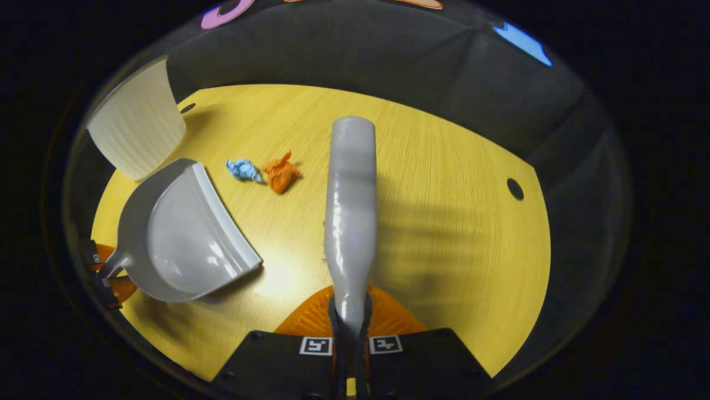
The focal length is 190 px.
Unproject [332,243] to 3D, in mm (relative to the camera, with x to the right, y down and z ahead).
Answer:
(-12, 26, 100)

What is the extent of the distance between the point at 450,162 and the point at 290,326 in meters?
0.29

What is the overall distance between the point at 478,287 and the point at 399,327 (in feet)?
0.57

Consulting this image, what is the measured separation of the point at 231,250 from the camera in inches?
6.61

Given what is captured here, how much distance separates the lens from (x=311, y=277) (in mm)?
166

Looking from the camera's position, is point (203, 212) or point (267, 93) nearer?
point (203, 212)

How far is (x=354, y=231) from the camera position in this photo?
0.336 ft

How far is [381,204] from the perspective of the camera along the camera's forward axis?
0.697 ft

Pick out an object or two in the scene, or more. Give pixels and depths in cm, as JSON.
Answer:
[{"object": "yellow desktop", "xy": [454, 226], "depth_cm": 21.2}, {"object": "broom", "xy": [351, 209], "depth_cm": 10.6}]

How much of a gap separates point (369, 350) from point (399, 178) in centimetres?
21.0

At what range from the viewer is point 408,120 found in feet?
0.98

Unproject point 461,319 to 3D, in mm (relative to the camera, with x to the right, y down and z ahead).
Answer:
(128, 150, 158)

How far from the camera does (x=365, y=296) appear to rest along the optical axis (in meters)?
0.10

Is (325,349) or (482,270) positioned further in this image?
(482,270)

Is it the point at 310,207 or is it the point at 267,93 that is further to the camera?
the point at 267,93

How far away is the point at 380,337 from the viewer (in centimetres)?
6.1

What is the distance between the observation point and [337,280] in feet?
0.32

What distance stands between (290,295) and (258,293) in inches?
1.31
